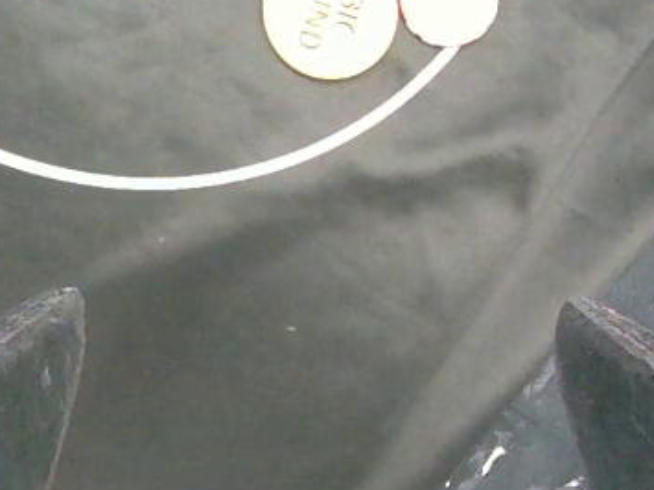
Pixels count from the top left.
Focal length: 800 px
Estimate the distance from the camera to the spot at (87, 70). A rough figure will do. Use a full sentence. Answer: The depth of the spot at (87, 70) is 286 millimeters.
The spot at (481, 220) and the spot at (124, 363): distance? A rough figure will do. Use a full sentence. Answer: The distance of the spot at (481, 220) from the spot at (124, 363) is about 150 millimeters.
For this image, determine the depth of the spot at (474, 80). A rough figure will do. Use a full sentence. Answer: The distance from the camera to the spot at (474, 80) is 310 millimeters.
